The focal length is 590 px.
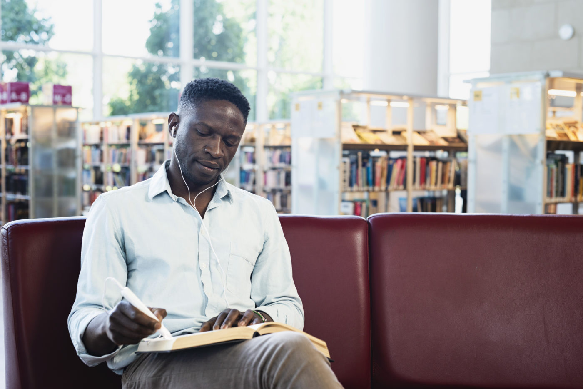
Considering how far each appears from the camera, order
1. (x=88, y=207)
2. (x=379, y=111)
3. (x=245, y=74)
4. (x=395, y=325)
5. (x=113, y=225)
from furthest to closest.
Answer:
1. (x=245, y=74)
2. (x=88, y=207)
3. (x=379, y=111)
4. (x=395, y=325)
5. (x=113, y=225)

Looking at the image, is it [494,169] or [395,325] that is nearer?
[395,325]

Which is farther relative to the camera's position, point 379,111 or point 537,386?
point 379,111

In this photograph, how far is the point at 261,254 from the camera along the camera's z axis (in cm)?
160

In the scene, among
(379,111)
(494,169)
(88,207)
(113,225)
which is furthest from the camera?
(88,207)

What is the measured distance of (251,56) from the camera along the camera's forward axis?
38.5 feet

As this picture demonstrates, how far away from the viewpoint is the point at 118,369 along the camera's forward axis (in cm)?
137

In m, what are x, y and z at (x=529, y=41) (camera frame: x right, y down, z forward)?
(2.68, -1.72, 6.67)

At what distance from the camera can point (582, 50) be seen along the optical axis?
20.7 feet

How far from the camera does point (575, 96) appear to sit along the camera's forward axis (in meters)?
5.39

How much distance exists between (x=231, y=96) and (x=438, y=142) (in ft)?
16.3

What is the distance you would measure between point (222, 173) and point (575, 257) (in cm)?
103

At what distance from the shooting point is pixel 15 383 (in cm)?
147

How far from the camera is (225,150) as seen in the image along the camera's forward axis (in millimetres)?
1541

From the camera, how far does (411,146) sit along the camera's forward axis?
5836 mm

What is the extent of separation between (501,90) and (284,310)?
3803 mm

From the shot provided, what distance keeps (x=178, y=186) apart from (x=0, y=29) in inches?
356

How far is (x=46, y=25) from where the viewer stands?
9.55 m

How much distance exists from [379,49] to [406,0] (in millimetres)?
696

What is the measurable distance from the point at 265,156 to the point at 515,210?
4.18m

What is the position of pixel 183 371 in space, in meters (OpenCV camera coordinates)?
(-0.23, 0.37, 1.25)

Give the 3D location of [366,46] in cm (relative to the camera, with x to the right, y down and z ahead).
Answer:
(101, -200, 796)

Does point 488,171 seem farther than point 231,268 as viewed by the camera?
Yes
